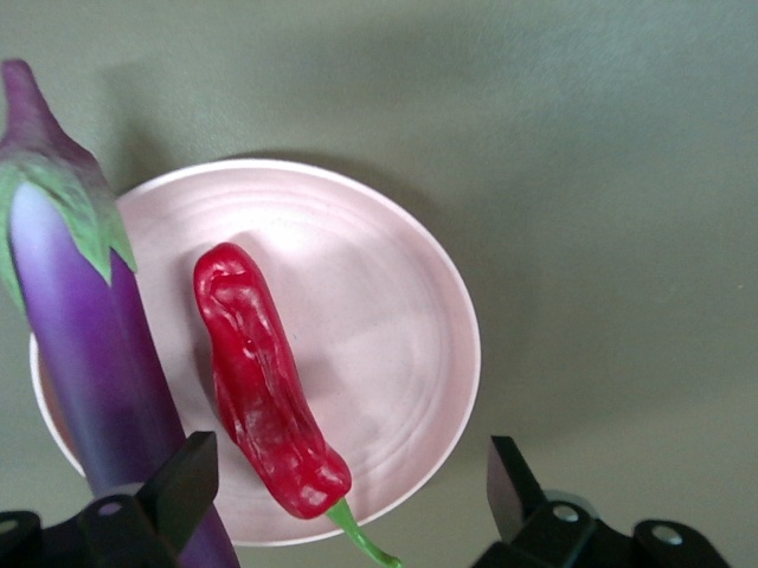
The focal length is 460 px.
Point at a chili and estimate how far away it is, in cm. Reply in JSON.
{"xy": [263, 383], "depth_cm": 20.4}
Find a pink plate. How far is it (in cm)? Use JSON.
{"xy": [391, 308], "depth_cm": 22.7}
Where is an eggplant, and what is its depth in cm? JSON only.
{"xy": [83, 333], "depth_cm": 15.7}
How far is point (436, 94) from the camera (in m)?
0.204
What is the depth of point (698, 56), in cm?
21.2
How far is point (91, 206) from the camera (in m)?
0.151
